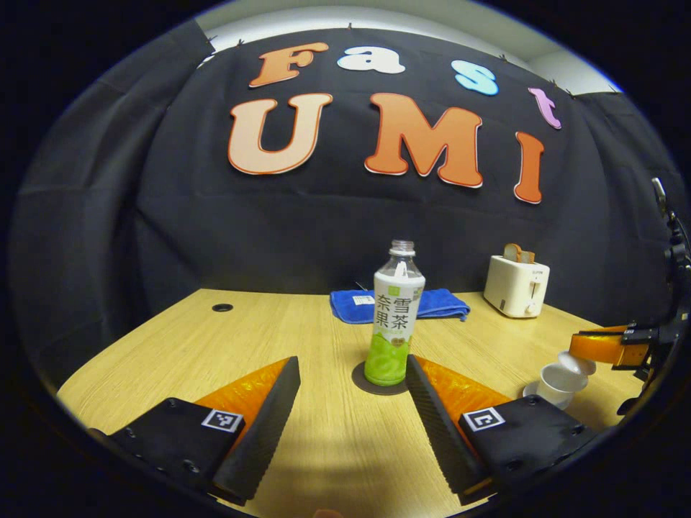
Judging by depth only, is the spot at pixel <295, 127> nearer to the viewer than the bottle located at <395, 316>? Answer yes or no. No.
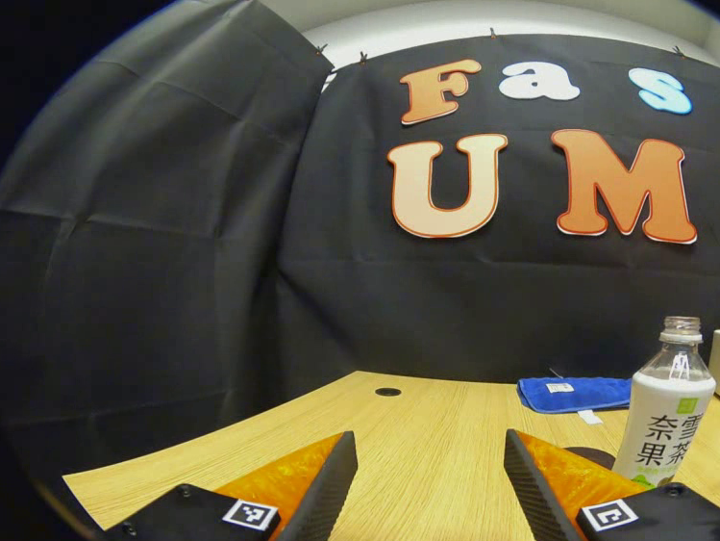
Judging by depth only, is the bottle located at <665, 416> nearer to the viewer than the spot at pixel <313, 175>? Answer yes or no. Yes.
